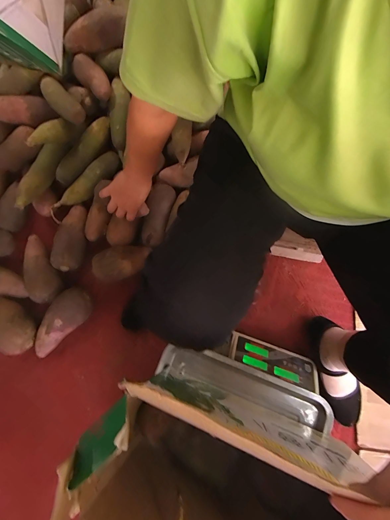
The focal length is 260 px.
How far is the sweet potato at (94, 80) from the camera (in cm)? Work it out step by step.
Opposite edges: (73, 59), (111, 94)
Real span ~ 13.0 cm
Span in the image = sqrt((111 - 73)**2 + (94 - 59)**2) = 52 px
Depth = focal length * real span / span in the image = 260 * 13.0 / 52 = 65.0 cm
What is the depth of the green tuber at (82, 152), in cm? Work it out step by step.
Opposite edges: (108, 117), (58, 181)
Real span ~ 21.4 cm
Span in the image = sqrt((108 - 58)**2 + (181 - 117)**2) = 81 px
Depth = focal length * real span / span in the image = 260 * 21.4 / 81 = 68.7 cm
